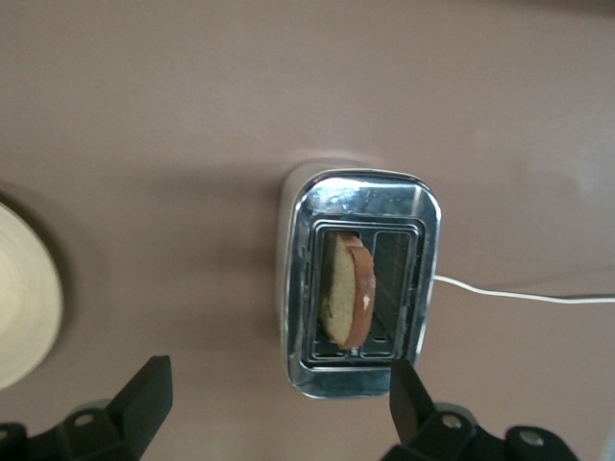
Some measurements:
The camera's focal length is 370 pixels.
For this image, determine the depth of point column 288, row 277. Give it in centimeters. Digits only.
37.1

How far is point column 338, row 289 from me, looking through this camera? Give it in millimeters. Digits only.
369

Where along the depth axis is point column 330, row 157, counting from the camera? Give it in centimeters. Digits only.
52.6

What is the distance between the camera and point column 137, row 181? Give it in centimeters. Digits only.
50.0

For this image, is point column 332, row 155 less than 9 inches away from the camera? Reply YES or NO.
NO

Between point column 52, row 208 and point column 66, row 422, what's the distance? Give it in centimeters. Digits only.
48.1

